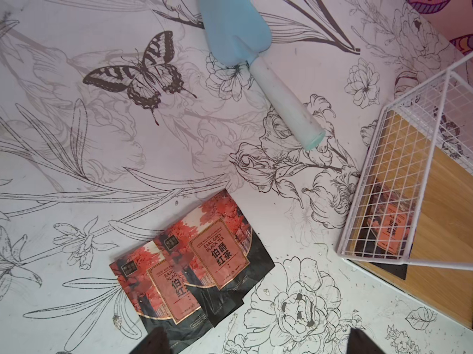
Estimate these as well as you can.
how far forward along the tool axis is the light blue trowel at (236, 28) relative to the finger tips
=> The light blue trowel at (236, 28) is 9.4in ahead.
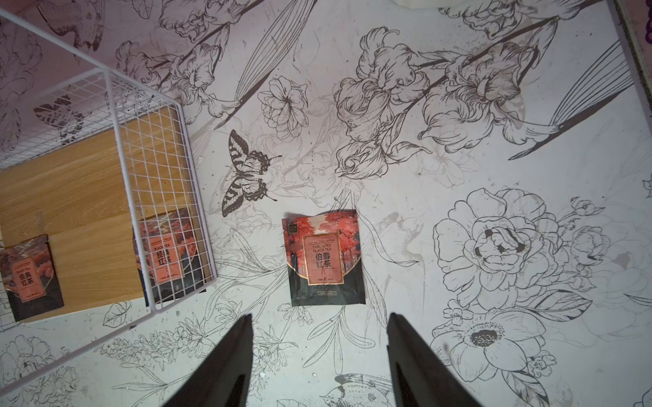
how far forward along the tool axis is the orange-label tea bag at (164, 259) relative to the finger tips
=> The orange-label tea bag at (164, 259) is 5.4in ahead.
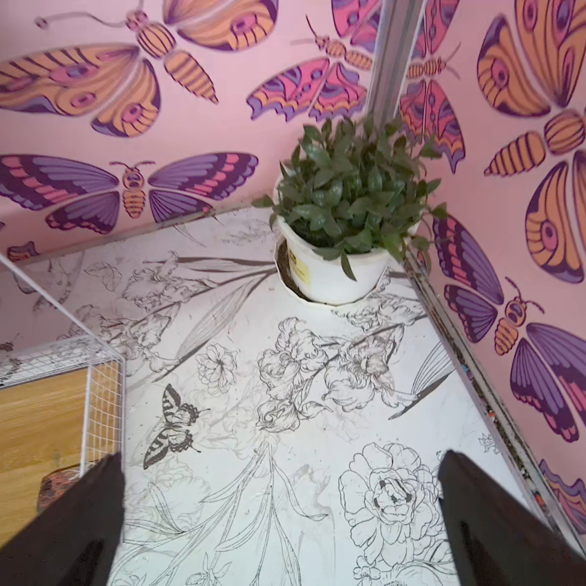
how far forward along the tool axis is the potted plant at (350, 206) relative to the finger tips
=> The potted plant at (350, 206) is 9.6in ahead.
